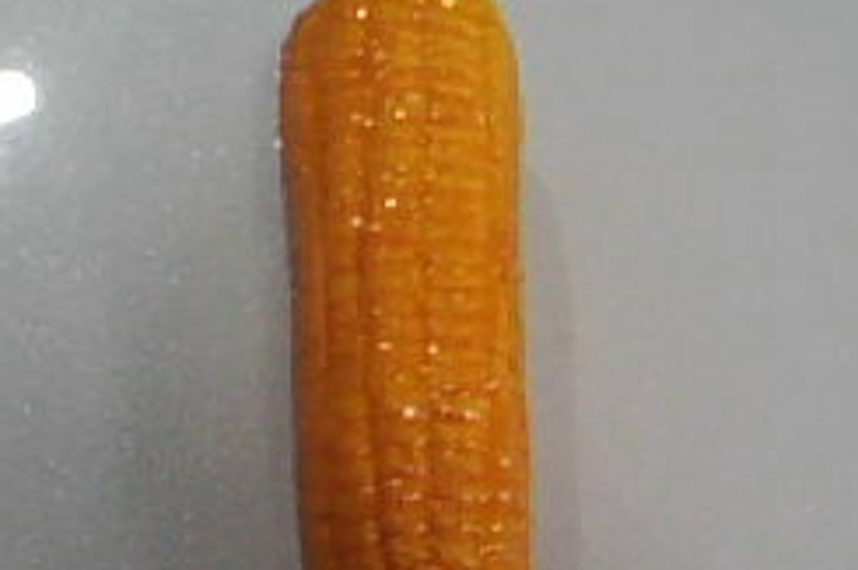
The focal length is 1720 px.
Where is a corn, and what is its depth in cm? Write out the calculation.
Pixel: (404, 120)
Edges: (297, 357), (525, 352)
Apparent size = sqrt((525 - 297)^2 + (357 - 352)^2) = 228 px
Actual size ≈ 3.8 cm
Distance = focal length * actual size / apparent size = 1720 * 3.8 / 228 = 28.7 cm
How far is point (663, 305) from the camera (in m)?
0.327
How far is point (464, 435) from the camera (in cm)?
27.4
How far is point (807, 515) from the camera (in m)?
0.309
